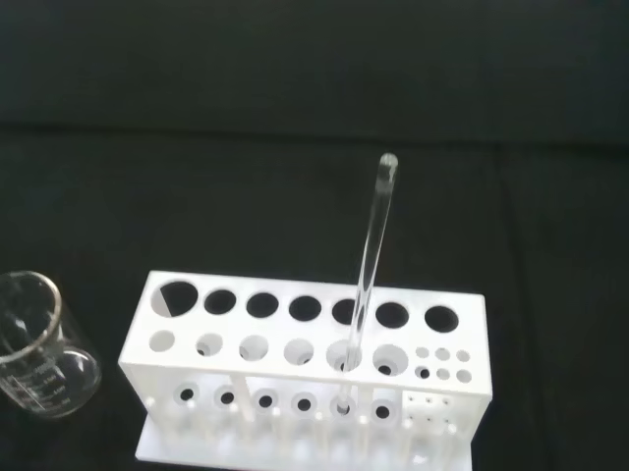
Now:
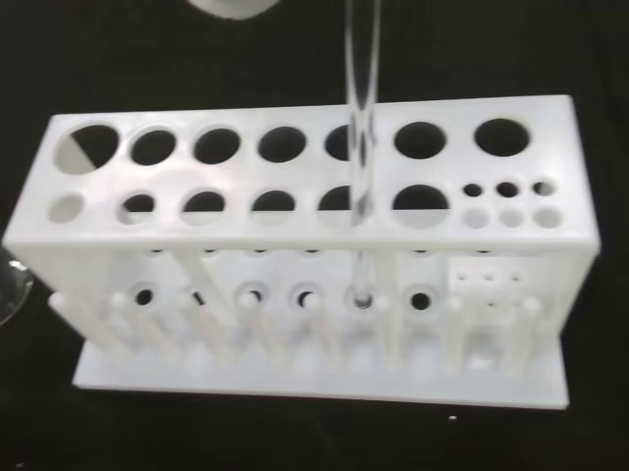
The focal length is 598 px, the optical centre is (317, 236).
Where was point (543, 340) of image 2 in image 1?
[460, 446]
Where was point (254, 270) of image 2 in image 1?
[270, 382]
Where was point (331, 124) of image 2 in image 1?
[337, 297]
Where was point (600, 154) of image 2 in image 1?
[506, 315]
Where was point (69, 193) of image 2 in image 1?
[164, 331]
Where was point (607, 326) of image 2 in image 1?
[502, 439]
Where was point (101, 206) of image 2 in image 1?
[186, 341]
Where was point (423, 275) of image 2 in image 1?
[385, 394]
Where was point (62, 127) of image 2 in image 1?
[157, 280]
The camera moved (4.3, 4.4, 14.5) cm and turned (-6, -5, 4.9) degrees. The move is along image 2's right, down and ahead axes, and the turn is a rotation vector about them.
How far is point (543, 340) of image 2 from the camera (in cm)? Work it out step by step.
Same point in image 1: (460, 446)
Lens distortion: small
Corrected for the turn = (460, 446) rotated by (6, 5, -4.9) degrees = (526, 367)
Parallax in y = 367 - 340 = 27 px
Pixels from centre = 367 - 236 = 131 px
Depth = (focal length · move down - pixels from centre · move ahead) / parallax = (598 · 4.4 - 131 · 14.5) / 27 = (2631.2 - 1899.5) / 27 = 731.7 / 27 = 27.1 cm
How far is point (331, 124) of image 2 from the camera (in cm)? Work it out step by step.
Same point in image 1: (337, 297)
Lens distortion: small
Corrected for the turn = (337, 297) rotated by (6, 5, -4.9) degrees = (392, 230)
Parallax in y = 230 - 124 = 106 px
Pixels from centre = 230 - 236 = -6 px
Depth = (focal length · move down - pixels from centre · move ahead) / parallax = (598 · 4.4 - (-6) · 14.5) / 106 = (2631.2 - (-87)) / 106 = 2718.2 / 106 = 25.6 cm
